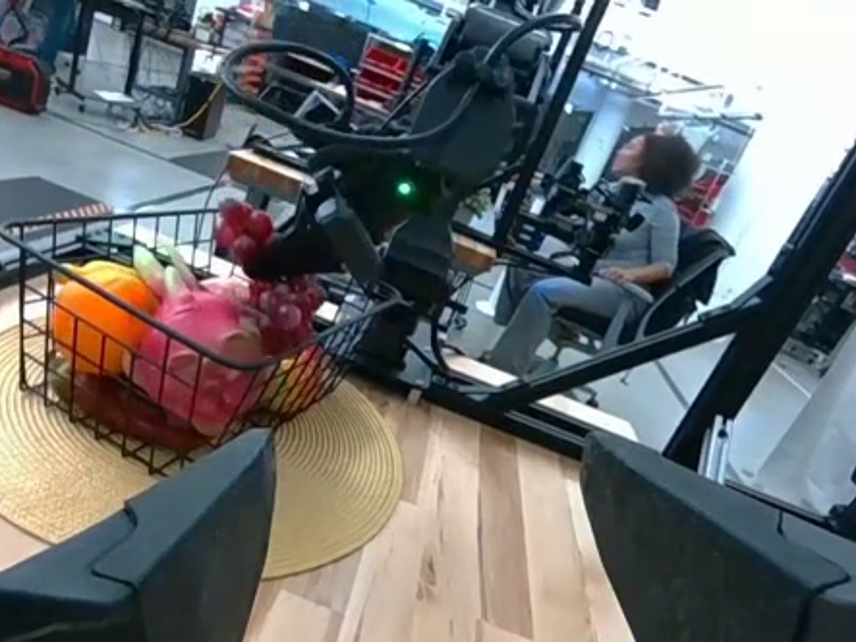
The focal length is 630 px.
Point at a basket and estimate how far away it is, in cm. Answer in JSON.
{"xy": [254, 393], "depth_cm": 43.0}
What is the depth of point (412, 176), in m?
0.439
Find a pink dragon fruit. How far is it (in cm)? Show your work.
Location: (201, 389)
Opposite edges: (142, 341), (262, 345)
Size in pixels = sqrt((262 - 142)^2 + (345 - 341)^2) = 120 px
Actual size ≈ 7.8 cm
Distance from the camera = focal length * actual size / size in pixels = 630 * 7.8 / 120 = 41.0 cm
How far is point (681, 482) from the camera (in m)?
0.084
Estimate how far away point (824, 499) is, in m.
2.407
